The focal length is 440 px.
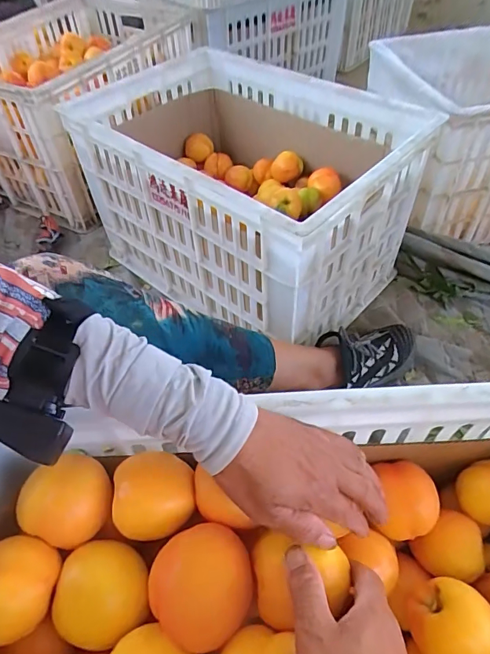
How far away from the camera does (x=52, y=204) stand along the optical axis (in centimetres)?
96.8

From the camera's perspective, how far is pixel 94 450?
36.8 cm

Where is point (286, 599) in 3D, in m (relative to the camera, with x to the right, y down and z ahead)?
(0.028, 0.182, 0.291)

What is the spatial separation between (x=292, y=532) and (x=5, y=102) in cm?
89.2

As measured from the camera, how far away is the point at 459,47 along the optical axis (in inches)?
32.64

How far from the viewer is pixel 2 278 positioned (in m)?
0.278

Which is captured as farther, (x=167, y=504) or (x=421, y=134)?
(x=421, y=134)

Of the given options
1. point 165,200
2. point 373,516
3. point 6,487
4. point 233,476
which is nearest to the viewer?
point 233,476

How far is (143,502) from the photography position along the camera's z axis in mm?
334

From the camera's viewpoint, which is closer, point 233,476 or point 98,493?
point 233,476

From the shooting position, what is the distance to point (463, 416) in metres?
0.359

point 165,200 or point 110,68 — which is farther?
point 110,68

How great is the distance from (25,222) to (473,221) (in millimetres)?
973

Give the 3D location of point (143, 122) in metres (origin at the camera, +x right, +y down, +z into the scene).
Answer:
(-0.200, -0.405, 0.862)

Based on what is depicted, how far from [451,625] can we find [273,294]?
39.3 cm

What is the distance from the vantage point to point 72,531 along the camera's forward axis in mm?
335

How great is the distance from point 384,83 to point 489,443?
2.178ft

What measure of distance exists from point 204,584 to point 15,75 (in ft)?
3.886

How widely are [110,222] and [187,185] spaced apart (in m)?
0.313

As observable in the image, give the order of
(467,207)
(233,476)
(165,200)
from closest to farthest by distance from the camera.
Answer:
(233,476) < (165,200) < (467,207)

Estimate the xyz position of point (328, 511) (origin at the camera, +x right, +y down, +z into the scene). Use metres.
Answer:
(0.058, 0.128, 0.304)

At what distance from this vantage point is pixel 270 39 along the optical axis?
1136mm

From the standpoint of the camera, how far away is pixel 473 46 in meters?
0.832
